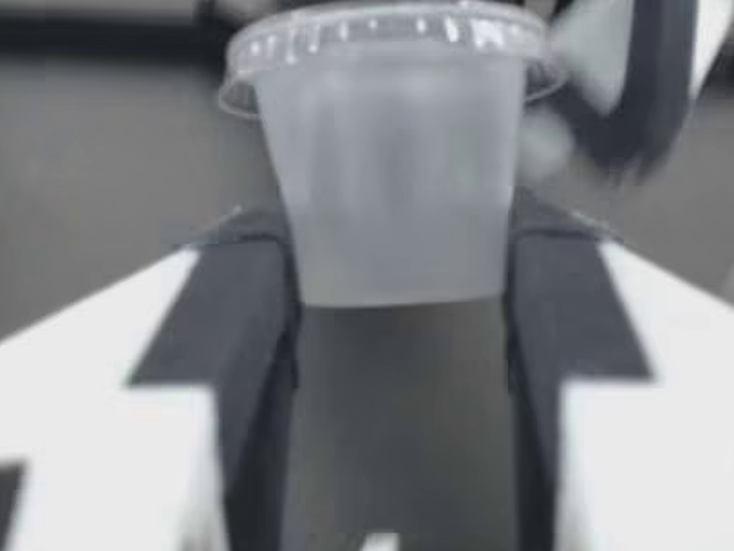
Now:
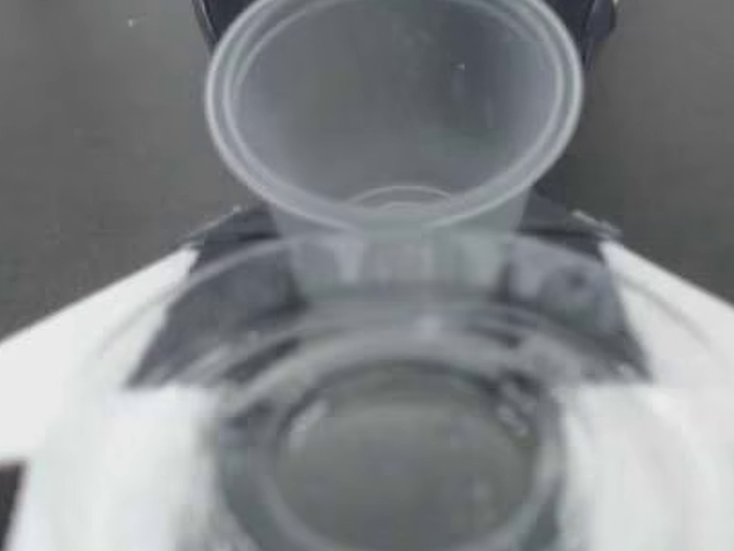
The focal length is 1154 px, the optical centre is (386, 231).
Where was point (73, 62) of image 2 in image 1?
out of view
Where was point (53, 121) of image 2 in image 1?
out of view
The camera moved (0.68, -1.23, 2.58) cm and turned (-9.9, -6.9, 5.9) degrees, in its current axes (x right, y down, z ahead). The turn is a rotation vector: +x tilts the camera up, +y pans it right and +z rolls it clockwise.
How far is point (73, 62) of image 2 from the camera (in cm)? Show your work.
In image 1: out of view, so can't triangulate
Depth by eye ~ 44.7 cm
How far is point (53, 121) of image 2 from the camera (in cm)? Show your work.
In image 1: out of view, so can't triangulate
Depth by eye ~ 41.5 cm
